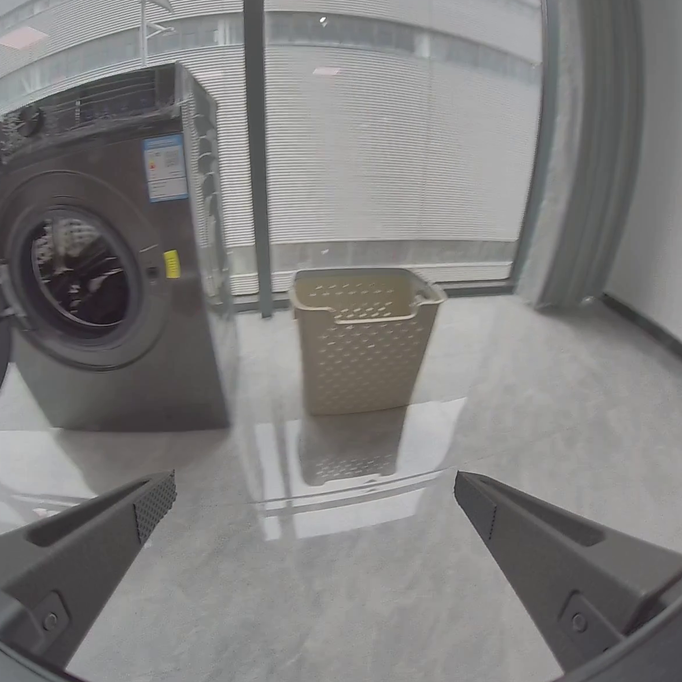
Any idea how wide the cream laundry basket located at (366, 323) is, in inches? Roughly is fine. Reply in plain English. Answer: The real width of the cream laundry basket located at (366, 323) is roughly 13in.
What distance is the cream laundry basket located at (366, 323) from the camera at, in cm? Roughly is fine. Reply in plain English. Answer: Measured from the camera, the cream laundry basket located at (366, 323) is 67cm away.
